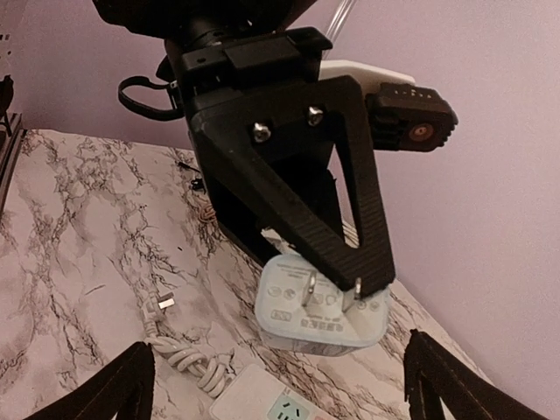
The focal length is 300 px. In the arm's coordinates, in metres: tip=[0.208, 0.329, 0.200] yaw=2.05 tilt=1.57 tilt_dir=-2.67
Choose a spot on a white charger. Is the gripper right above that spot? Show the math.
White charger: pixel (302, 314)
Where the gripper would land: (276, 361)
Offset right in the picture ≈ -0.003 m
Offset up in the picture ≈ 0.001 m
Picture right, in the arm's axes = (cos(yaw), sin(yaw)) = (cos(2.05), sin(2.05)) = (-0.461, 0.887)
Picture up, in the arm's axes = (-sin(yaw), cos(yaw)) = (-0.887, -0.461)
Move = offset right · picture right + offset up · picture up = -0.003 · (-0.461, 0.887) + 0.001 · (-0.887, -0.461) = (0.000, -0.003) m
New position = tip + move = (0.208, 0.329) + (0.000, -0.003) = (0.208, 0.326) m
Length of the move = √(0.000² + (-0.003)²) = 0.003 m
Lined up (within 0.02 m)? 0.003 < 0.02, so yes
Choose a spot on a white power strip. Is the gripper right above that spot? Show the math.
White power strip: pixel (255, 395)
Where the gripper would land: (276, 361)
Offset right in the picture ≈ 0.056 m (measured parallel to the ground, though from here the point appears left of the landing spot)
Offset up in the picture ≈ 0.078 m (measured parallel to the ground, though from here the point appears below the landing spot)
Picture right, in the arm's axes = (cos(yaw), sin(yaw)) = (cos(2.05), sin(2.05)) = (-0.461, 0.887)
Picture up, in the arm's axes = (-sin(yaw), cos(yaw)) = (-0.887, -0.461)
Move = offset right · picture right + offset up · picture up = 0.056 · (-0.461, 0.887) + 0.078 · (-0.887, -0.461) = (-0.095, 0.014) m
New position = tip + move = (0.208, 0.329) + (-0.095, 0.014) = (0.113, 0.343) m
Length of the move = √((-0.095)² + 0.014²) = 0.096 m
Lined up (within 0.02 m)? 0.096 ≥ 0.02, so no
